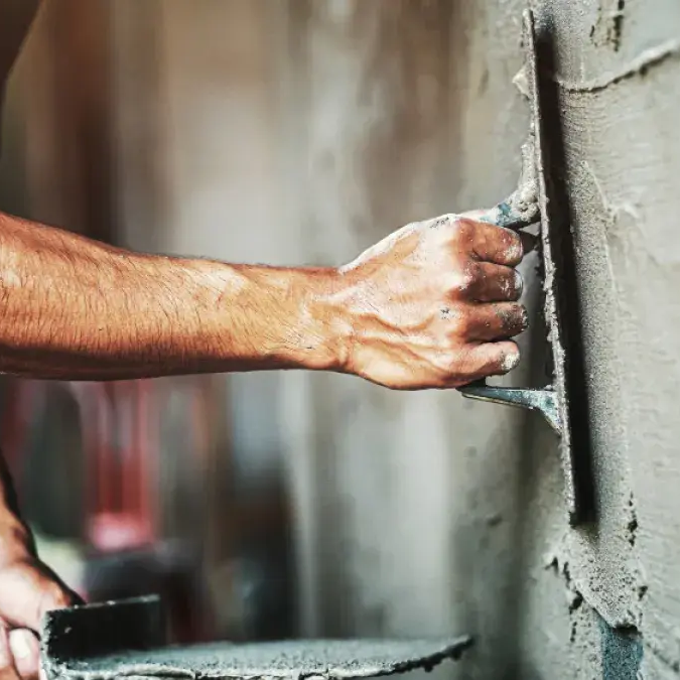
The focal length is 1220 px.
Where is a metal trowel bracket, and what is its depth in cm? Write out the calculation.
Position in the image: (520, 399)
Opposite edges: (461, 387), (560, 414)
Size in the image = √((560 − 461)² + (414 − 387)²) = 103 px
Actual size ≈ 5.9 cm
Depth = focal length × actual size ÷ size in the image = 1220 × 5.9 ÷ 103 = 69.9 cm
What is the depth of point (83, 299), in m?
0.71
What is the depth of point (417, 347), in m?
0.73
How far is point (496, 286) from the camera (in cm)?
73.1
